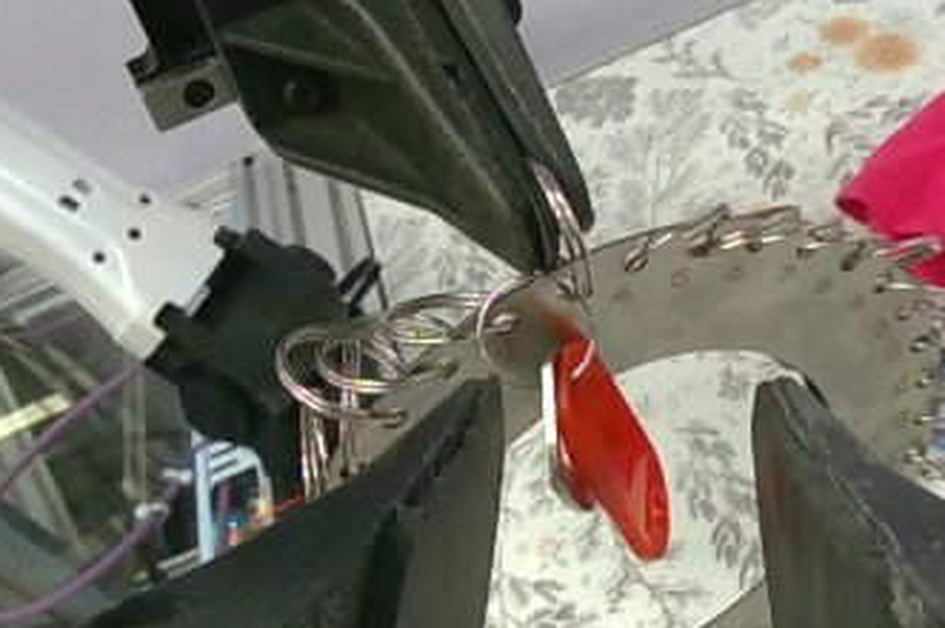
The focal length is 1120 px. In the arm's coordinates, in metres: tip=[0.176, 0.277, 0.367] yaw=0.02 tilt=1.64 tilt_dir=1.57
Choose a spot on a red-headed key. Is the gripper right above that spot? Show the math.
Red-headed key: pixel (615, 438)
Spot straight below the gripper: below the picture
Gap right in the picture: about -0.011 m
Gap up in the picture: about 0.014 m
Picture right, in the arm's axes = (cos(yaw), sin(yaw)) = (cos(0.02), sin(0.02)) = (1.000, 0.020)
Picture up, in the arm's axes = (-sin(yaw), cos(yaw)) = (-0.020, 1.000)
Move = gap right * picture right + gap up * picture up = -0.011 * (1.000, 0.020) + 0.014 * (-0.020, 1.000) = (-0.011, 0.014) m
Goal = tip + move = (0.176, 0.277) + (-0.011, 0.014) = (0.165, 0.291) m
Distance to move = sqrt((-0.011)^2 + 0.014^2) = 0.018 m
Lined up (within 0.02 m)? 0.018 < 0.02, so yes
